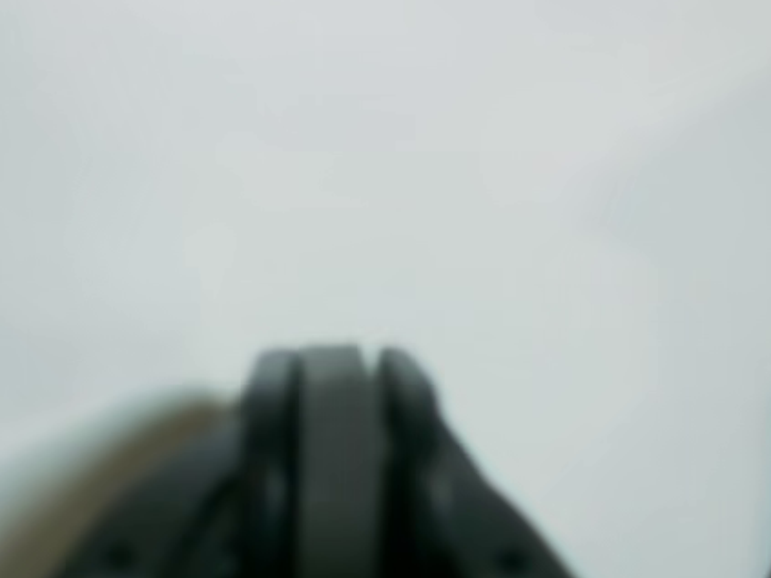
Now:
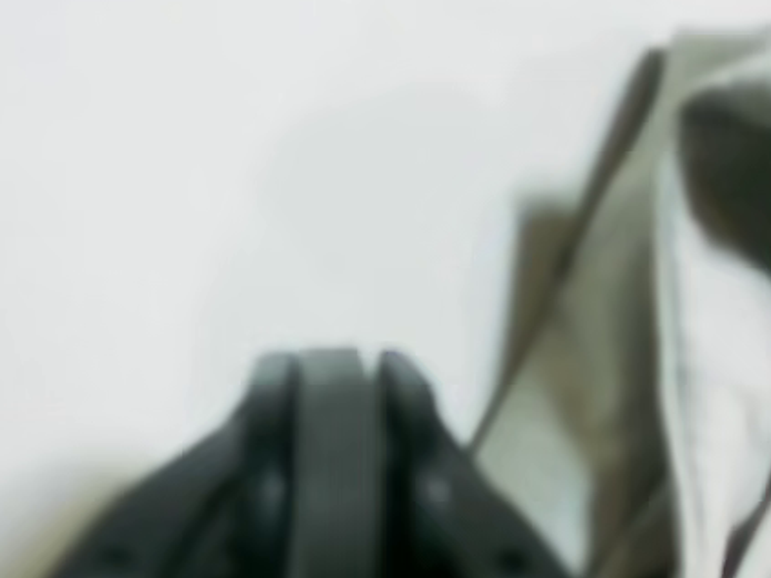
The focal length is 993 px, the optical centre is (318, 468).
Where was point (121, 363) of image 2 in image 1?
out of view
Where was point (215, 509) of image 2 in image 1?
on the gripper
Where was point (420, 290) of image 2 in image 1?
out of view
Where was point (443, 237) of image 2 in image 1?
out of view
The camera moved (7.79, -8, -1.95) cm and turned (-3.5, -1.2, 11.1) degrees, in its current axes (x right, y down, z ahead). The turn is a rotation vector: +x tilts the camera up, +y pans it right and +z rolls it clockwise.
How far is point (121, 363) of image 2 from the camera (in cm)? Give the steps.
Match in image 1: out of view, so can't triangulate
Estimated depth: about 15.2 cm
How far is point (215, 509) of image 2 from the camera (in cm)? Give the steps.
Match in image 1: it moves with the camera, so can't triangulate
Estimated depth: about 9.3 cm
